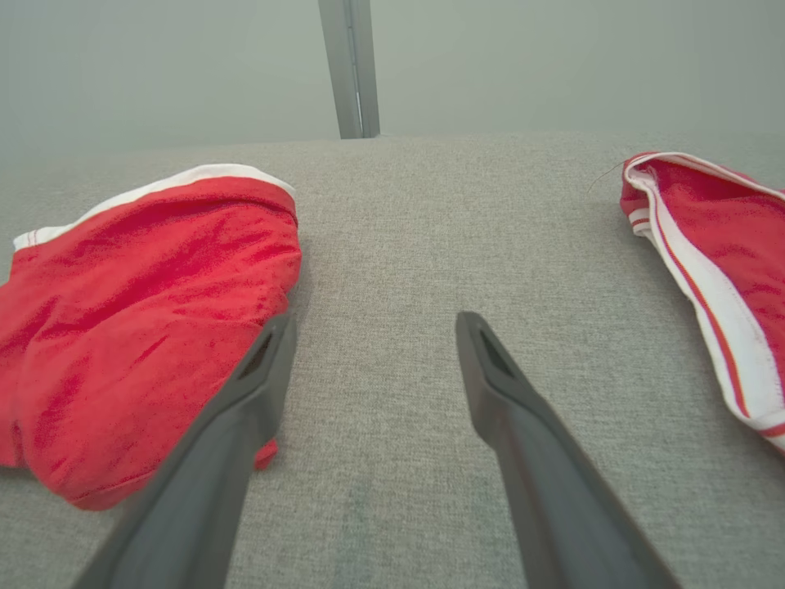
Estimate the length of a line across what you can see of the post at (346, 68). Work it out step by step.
True span ≈ 7.2 cm
Edge pixels: (329, 70), (374, 66)
Span in the image = √((374 − 329)² + (70 − 66)²) = 45 px
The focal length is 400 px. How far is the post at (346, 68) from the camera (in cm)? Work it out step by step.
Distance = focal length × true span ÷ span in the image = 400 × 7.2 ÷ 45 = 64.0 cm
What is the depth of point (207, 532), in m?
0.060
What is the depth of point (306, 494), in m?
0.158
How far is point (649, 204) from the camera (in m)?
0.210
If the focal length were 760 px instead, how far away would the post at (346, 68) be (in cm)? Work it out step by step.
Distance = focal length × true span ÷ span in the image = 760 × 7.2 ÷ 45 = 121.6 cm
